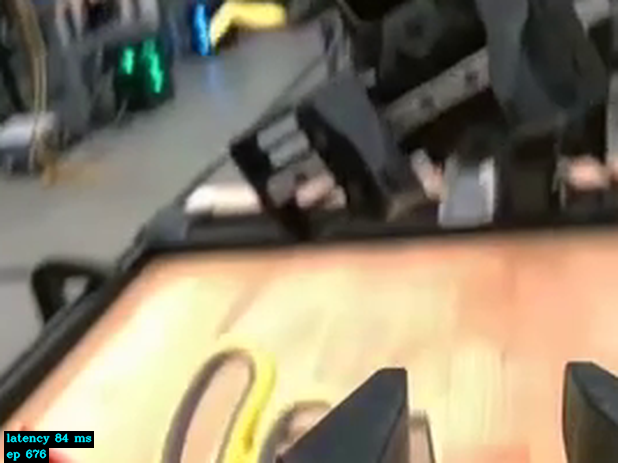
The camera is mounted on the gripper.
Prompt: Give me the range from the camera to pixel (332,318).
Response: Roughly 581 millimeters.

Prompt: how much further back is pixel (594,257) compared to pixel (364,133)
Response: Roughly 324 millimeters farther from the camera.

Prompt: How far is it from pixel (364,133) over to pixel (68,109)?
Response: They're about 4485 millimeters apart.

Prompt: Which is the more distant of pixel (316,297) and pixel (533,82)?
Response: Pixel (316,297).

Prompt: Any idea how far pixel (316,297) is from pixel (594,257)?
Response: About 230 millimeters apart.

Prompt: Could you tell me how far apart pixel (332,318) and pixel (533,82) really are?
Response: About 363 millimeters, straight-line.

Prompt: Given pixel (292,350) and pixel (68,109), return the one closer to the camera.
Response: Pixel (292,350), it seems.

